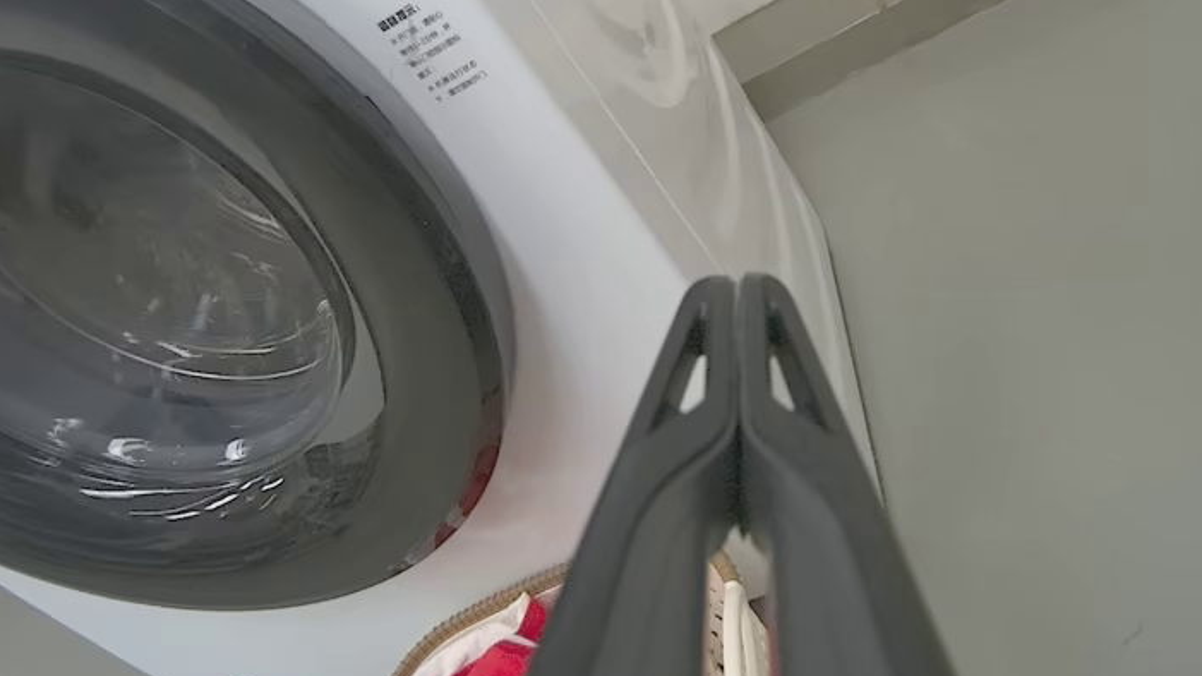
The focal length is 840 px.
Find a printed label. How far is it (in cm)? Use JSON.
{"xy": [424, 38], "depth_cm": 38.8}
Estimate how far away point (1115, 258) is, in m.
0.728
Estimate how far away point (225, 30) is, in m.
0.351
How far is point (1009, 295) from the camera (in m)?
0.762
